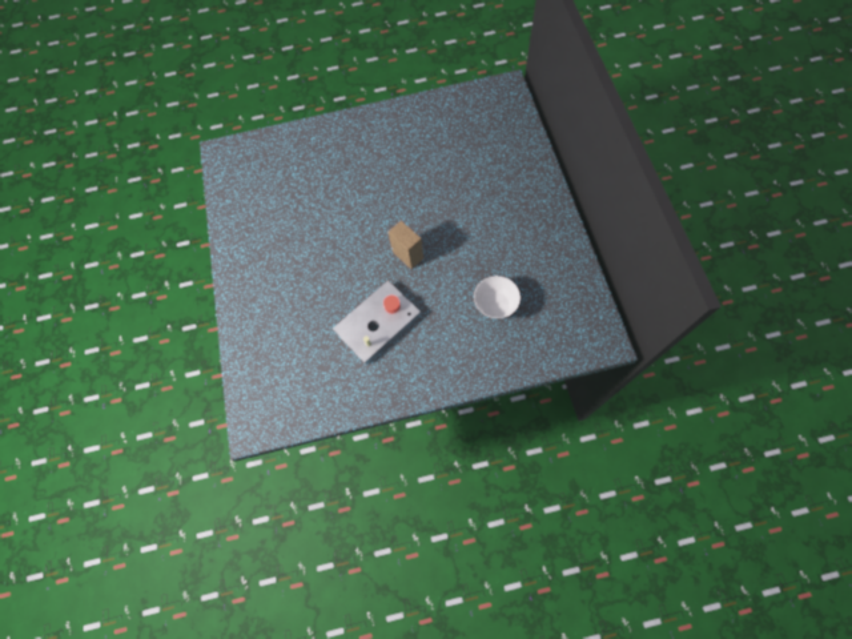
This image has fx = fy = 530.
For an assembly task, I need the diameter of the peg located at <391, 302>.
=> 0.03 m.
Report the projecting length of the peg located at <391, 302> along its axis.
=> 0.02 m.
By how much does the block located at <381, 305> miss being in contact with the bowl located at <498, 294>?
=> 0.11 m.
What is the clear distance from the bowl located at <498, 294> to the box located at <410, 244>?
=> 0.14 m.
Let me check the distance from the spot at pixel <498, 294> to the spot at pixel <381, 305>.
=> 0.25 m.
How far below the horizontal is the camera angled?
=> 69°.
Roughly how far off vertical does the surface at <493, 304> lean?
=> 90°.
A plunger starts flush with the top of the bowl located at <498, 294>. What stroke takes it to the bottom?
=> 0.04 m.
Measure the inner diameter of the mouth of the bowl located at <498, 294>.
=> 0.09 m.
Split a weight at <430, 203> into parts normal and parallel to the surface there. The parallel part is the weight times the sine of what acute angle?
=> 0°.
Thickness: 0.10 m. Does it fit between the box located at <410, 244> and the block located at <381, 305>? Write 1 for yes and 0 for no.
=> 0
